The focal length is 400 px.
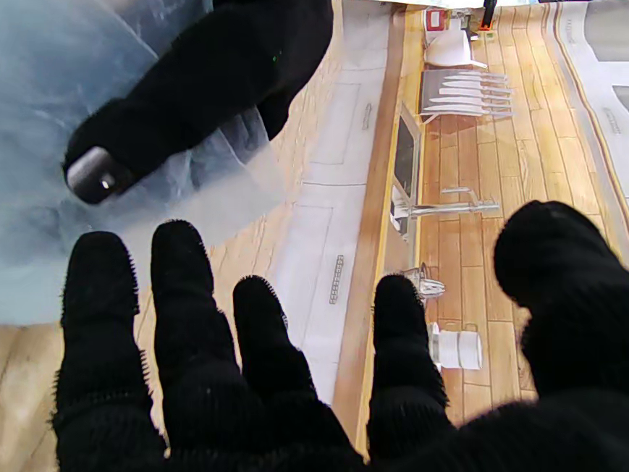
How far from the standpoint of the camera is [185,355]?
0.097 m

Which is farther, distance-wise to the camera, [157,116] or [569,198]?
[569,198]

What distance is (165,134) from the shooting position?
0.109m

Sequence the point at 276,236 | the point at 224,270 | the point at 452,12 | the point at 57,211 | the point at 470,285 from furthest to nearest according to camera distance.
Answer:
the point at 452,12
the point at 276,236
the point at 470,285
the point at 224,270
the point at 57,211

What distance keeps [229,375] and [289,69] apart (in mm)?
96

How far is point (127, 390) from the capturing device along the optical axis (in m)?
0.088

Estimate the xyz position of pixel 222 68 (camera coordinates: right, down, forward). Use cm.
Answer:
(-2.6, -4.7, 10.9)

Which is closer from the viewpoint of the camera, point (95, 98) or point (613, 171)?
point (95, 98)

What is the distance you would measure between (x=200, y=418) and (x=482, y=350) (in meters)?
0.440

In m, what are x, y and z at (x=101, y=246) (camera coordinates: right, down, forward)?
(-0.060, 0.003, 0.108)

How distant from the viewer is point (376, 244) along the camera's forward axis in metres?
0.582

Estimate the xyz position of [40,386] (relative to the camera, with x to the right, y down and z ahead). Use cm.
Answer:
(-14.4, 7.9, 20.2)

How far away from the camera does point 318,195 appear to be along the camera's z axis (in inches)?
26.06

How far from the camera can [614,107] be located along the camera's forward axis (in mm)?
619

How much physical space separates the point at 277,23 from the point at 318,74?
2.088ft

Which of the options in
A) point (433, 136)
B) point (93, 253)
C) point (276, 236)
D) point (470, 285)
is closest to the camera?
point (93, 253)

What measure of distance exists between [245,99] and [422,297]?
44.5 cm

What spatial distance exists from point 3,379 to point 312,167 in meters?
0.575

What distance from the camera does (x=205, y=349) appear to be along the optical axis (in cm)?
9.9

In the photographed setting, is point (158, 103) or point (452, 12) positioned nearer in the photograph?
point (158, 103)

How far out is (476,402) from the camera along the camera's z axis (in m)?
0.428

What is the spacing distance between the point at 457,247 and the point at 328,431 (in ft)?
1.575

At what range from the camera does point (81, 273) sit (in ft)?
0.337
